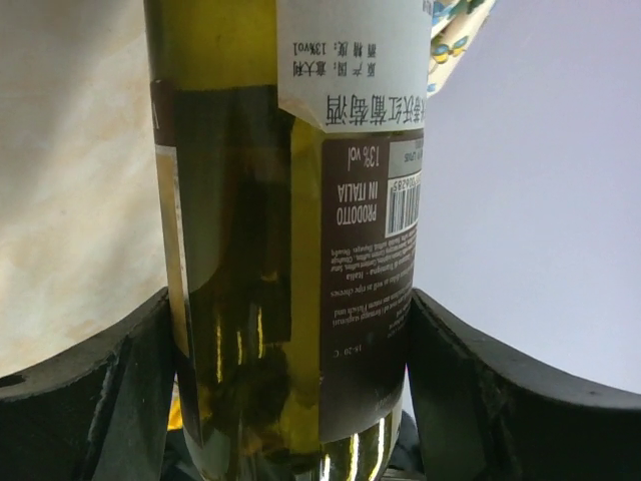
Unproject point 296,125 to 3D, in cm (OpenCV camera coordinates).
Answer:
(-0.5, -2.4, 9.1)

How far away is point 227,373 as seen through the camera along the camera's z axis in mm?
107

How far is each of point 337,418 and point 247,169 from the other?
6.7cm

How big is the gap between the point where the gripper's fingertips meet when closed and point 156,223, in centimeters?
16.3

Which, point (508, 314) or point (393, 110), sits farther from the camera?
point (508, 314)

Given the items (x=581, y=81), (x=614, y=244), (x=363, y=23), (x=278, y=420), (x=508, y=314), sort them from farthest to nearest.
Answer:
(x=508, y=314), (x=614, y=244), (x=581, y=81), (x=278, y=420), (x=363, y=23)

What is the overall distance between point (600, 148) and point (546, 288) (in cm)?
20.3

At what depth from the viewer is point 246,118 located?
0.090 metres

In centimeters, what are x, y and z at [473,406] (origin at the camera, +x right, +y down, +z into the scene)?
(3.0, 3.3, 8.8)

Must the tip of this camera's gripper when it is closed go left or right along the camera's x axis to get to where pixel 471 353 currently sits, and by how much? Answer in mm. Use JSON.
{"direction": "right", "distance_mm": 41}

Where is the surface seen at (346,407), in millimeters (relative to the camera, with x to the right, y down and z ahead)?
(6, 43, 111)

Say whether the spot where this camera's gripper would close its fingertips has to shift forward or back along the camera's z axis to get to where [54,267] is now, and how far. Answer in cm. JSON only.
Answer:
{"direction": "forward", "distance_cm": 4.6}

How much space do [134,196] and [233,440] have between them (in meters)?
0.158

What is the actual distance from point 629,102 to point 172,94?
24.26 inches

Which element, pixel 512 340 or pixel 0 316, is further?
pixel 512 340

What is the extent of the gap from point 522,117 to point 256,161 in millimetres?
573

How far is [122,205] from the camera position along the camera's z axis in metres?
0.220

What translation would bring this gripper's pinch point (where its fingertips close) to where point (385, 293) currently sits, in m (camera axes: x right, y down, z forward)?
(0.025, -0.006, -0.040)

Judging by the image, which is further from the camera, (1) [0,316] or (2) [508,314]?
(2) [508,314]

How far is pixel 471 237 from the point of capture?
0.648m

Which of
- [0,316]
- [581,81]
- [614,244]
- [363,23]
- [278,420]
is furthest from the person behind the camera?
[614,244]

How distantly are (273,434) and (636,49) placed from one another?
61.9 cm

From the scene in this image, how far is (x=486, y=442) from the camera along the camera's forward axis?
0.083 meters

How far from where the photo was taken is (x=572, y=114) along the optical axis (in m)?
0.559

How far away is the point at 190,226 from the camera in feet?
0.330

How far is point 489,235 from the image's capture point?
640mm

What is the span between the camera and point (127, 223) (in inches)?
9.41
